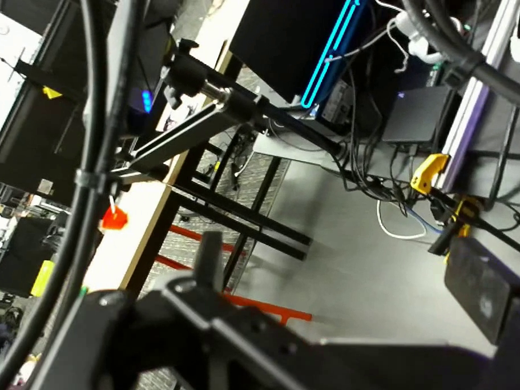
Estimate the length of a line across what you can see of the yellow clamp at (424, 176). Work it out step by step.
Physical size ~ 7.3 cm
Endpoints: (417, 191), (438, 153)
Apparent size = sqrt((438 - 417)**2 + (191 - 153)**2) = 43 px
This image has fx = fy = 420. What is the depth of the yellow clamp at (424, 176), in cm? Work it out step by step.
Depth = focal length * physical size / apparent size = 420 * 7.3 / 43 = 71.3 cm
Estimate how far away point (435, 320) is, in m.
1.809
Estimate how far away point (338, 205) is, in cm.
261.7
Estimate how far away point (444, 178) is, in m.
0.719
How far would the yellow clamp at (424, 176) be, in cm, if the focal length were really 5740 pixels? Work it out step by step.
Depth = focal length * physical size / apparent size = 5740 * 7.3 / 43 = 974.5 cm
